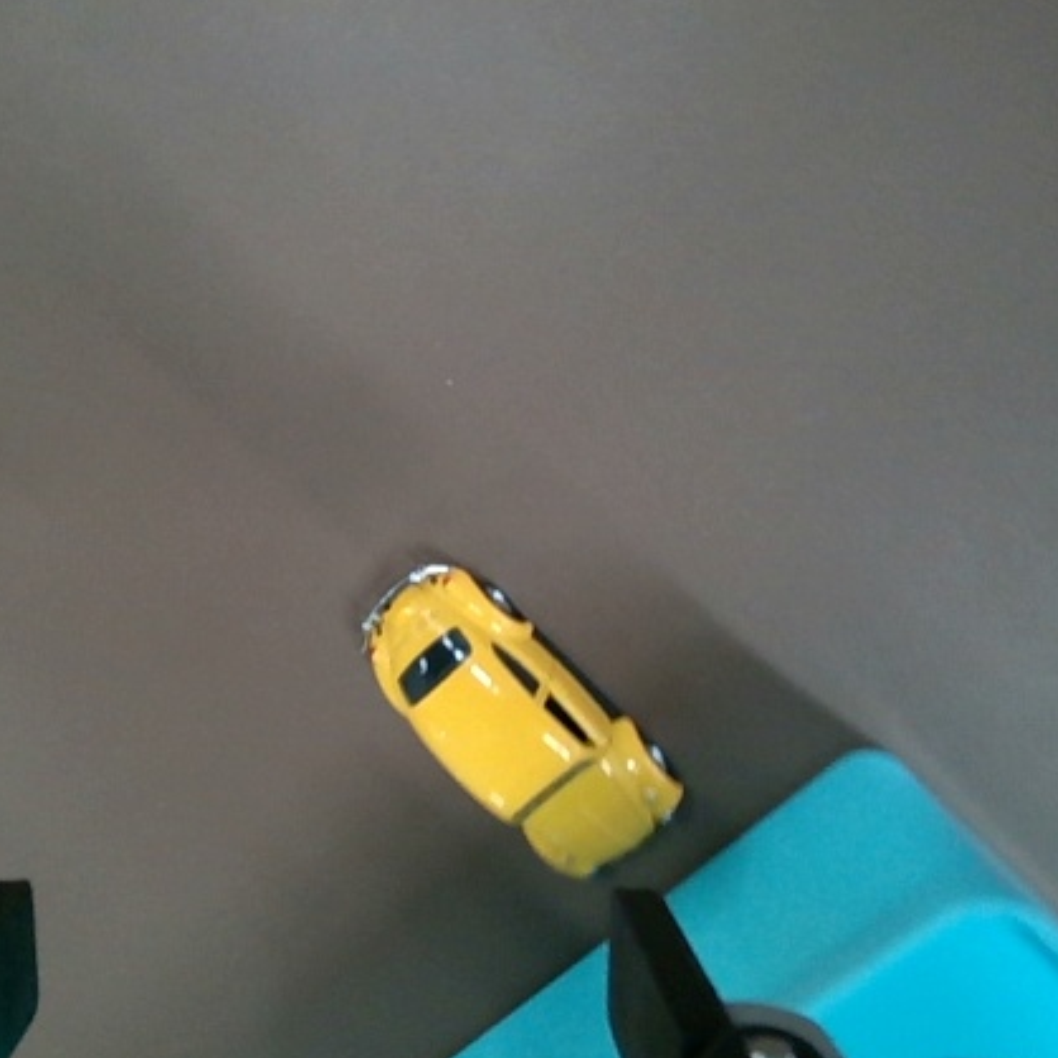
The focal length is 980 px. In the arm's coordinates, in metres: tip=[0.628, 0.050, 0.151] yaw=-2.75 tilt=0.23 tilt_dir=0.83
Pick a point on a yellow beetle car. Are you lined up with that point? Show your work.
Yellow beetle car: at (517, 725)
Spot straight below the gripper: (447, 661)
Error right in the image ≈ 0.021 m
Error up in the image ≈ -0.017 m
Image right, in the arm's axes = (cos(yaw), sin(yaw)) = (cos(-2.75), sin(-2.75)) = (-0.924, -0.382)
Image up, in the arm's axes = (-sin(yaw), cos(yaw)) = (0.382, -0.924)
Move = error right × image right + error up × image up = 0.021 × (-0.924, -0.382) + (-0.017) × (0.382, -0.924) = (-0.026, 0.008) m
Target = tip + move = (0.628, 0.050) + (-0.026, 0.008) = (0.602, 0.058) m
Distance to move = √((-0.026)² + 0.008²) = 0.027 m
Lined up (within 0.02 m)? 0.027 ≥ 0.02, so no
